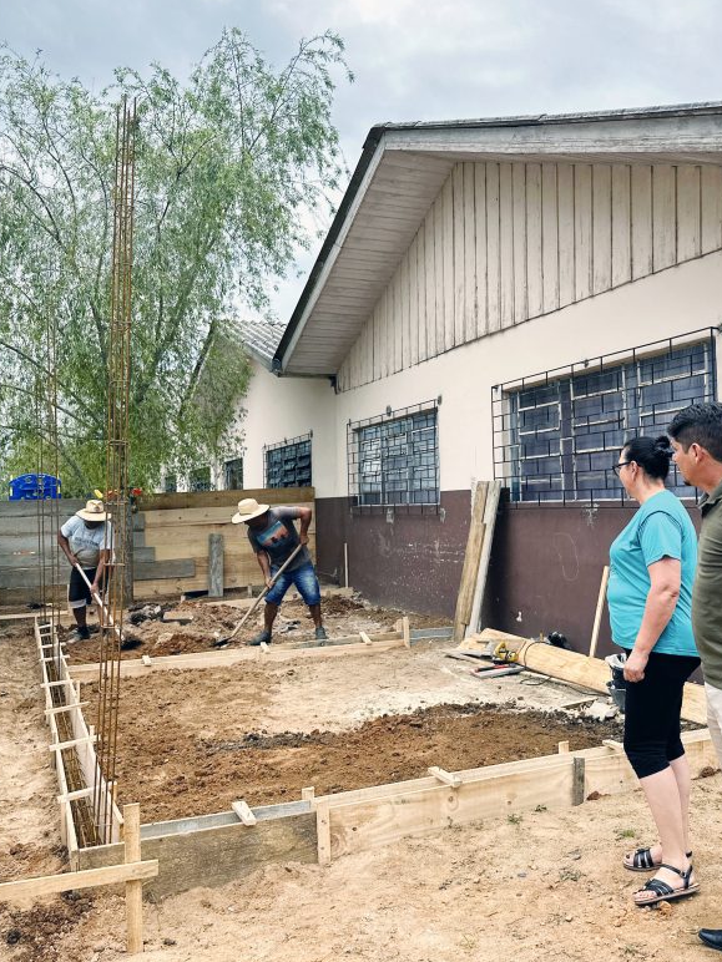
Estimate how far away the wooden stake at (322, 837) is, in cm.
368.4
